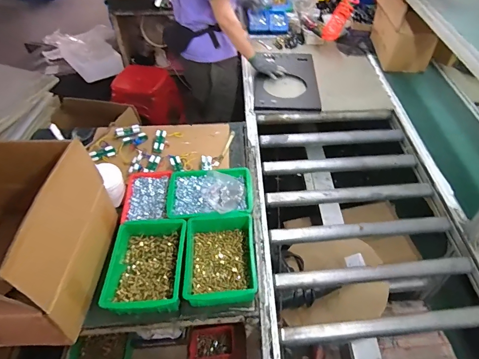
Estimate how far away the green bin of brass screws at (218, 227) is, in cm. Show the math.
Edges: (219, 215), (219, 306)
Physical size ≈ 24.6 cm
Size in the image = 306 - 215 = 91 px
Focal length ≈ 340 px
Distance = focal length * physical size / size in the image = 340 * 24.6 / 91 = 91.9 cm
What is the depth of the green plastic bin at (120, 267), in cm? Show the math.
Edges: (141, 221), (141, 313)
Physical size ≈ 24.5 cm
Size in the image = 313 - 221 = 92 px
Distance = focal length * physical size / size in the image = 340 * 24.5 / 92 = 90.5 cm
